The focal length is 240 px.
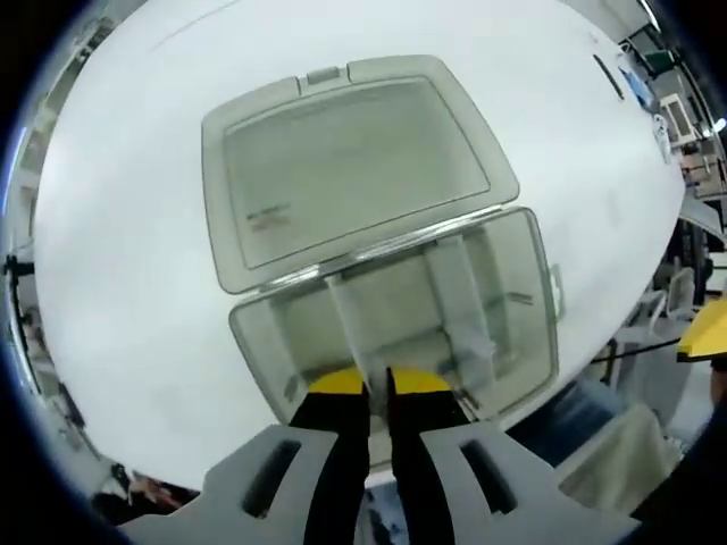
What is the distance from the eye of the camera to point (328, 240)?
120 mm

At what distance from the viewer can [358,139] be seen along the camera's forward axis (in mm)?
126

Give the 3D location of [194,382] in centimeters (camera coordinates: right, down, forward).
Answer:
(-14.0, 9.2, 13.3)

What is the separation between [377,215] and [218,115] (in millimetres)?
121

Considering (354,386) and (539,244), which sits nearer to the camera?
(354,386)

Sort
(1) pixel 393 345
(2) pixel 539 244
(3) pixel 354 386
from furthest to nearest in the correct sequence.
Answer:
(1) pixel 393 345 → (2) pixel 539 244 → (3) pixel 354 386

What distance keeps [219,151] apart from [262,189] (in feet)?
0.136

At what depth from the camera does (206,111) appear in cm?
12.9

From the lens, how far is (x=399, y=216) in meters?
0.125

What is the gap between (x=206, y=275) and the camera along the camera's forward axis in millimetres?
134

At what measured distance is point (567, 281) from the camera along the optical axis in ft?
0.539

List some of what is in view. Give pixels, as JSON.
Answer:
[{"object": "box", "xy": [534, 329]}, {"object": "clear divider", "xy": [366, 366]}]

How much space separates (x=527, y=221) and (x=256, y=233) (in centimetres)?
14.4

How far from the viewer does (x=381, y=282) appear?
0.480 ft

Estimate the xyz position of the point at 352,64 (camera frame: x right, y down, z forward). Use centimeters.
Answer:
(-1.3, -12.6, 11.3)

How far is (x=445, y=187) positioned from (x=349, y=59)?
13.4 centimetres

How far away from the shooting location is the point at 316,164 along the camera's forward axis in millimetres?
122

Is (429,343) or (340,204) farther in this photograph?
(429,343)
